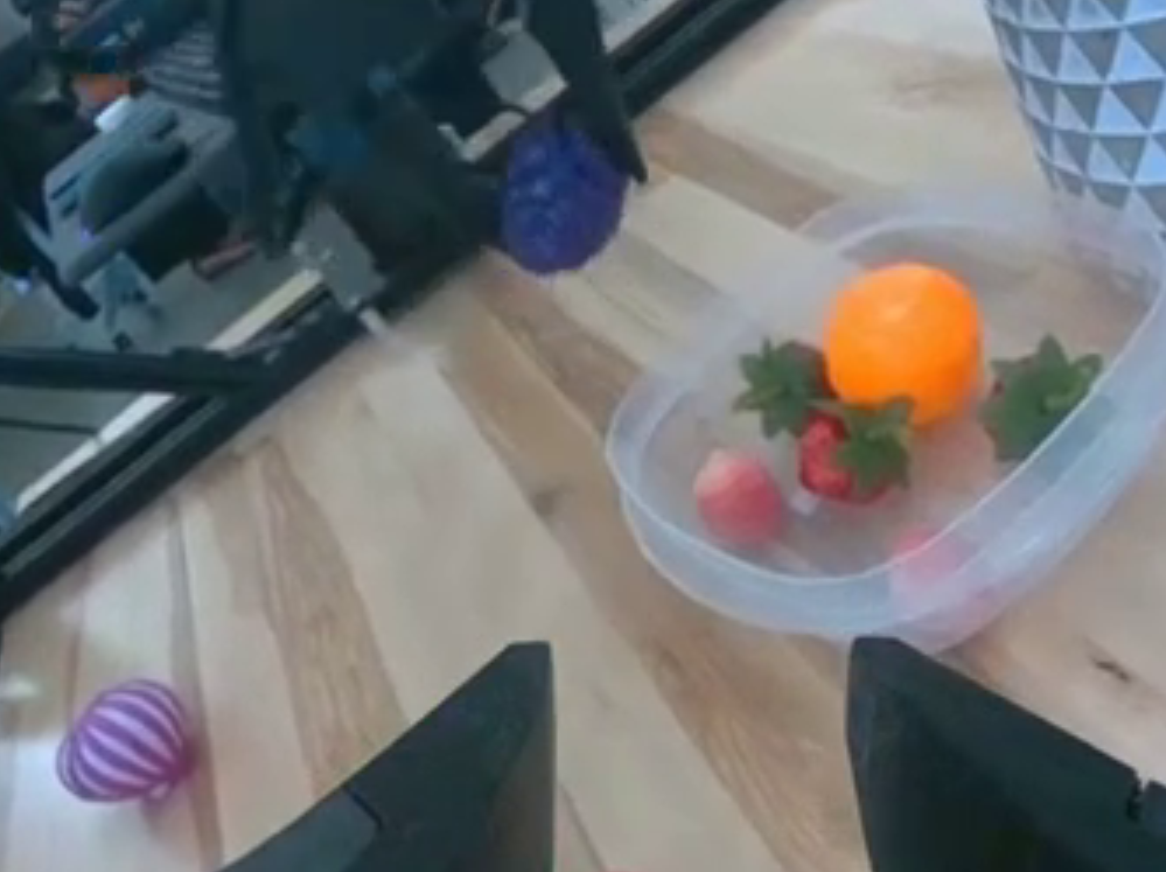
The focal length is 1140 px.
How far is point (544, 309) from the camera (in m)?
0.62
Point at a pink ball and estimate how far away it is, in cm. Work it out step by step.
Position in the image: (127, 754)
Edges: (64, 740), (187, 740)
Apparent size = 187 − 64 = 123 px
True size ≈ 5.0 cm
Distance = focal length × true size ÷ apparent size = 1140 × 5.0 ÷ 123 = 46.3 cm
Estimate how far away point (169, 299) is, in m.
1.01
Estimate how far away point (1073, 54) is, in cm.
32.3
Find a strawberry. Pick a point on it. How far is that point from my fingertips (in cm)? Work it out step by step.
Where the fingertips would meet: pixel (704, 680), depth ≈ 10.9 cm
Strawberry: pixel (852, 464), depth ≈ 37.4 cm
Ahead = object depth − fingertip depth = 37.4 − 10.9 = 26.5 cm
Right of the fingertips ≈ 7.4 cm
Down from the fingertips ≈ -2.6 cm
Straight-line distance = √(ahead² + right² + down²) = √(26.5² + 7.4² + (-2.6)²) = 27.6 cm
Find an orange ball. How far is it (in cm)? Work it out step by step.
Position in the image: (908, 309)
Edges: (824, 344), (982, 344)
Apparent size = 982 − 824 = 158 px
True size ≈ 5.2 cm
Distance = focal length × true size ÷ apparent size = 1140 × 5.2 ÷ 158 = 37.5 cm
